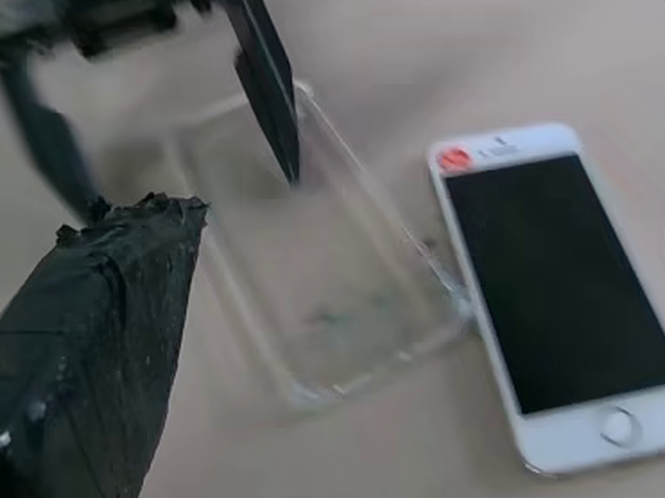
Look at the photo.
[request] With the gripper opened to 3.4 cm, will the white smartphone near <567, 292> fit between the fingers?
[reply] No.
